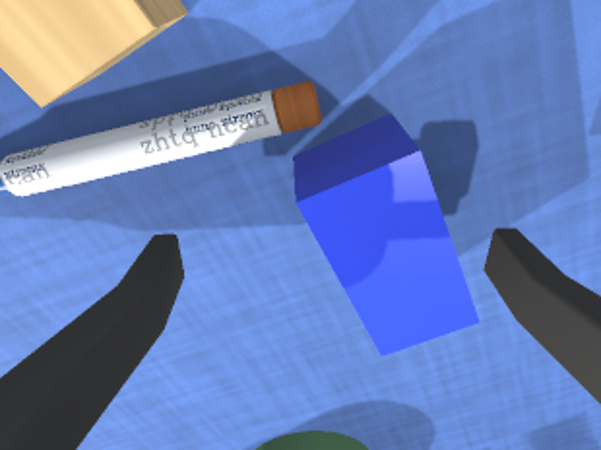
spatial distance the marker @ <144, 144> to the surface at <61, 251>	58 millimeters
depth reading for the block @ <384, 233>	99 millimeters
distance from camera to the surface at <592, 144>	116 millimeters
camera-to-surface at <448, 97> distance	105 millimeters
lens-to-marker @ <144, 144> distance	97 millimeters
